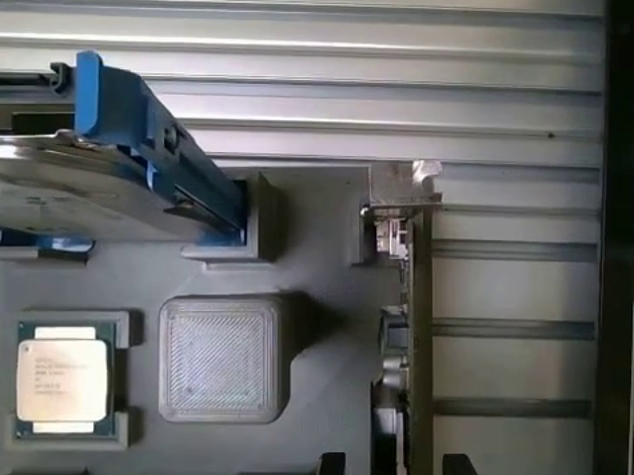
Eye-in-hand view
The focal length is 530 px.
Q1. In a horizontally mirrored copy of this shot, the processor chip near (66, 379) sits on which side of the ribbed square grey block near (223, 359), right or left?
A1. right

Q2. Moving the center of a region of interest from the ribbed square grey block near (223, 359) over to the processor chip near (66, 379), is the horizontal move to the right or left?
A2. left

Q3. If the ribbed square grey block near (223, 359) is ranked as more distant from the camera than the processor chip near (66, 379), is that ranking correct or wrong?
A3. wrong

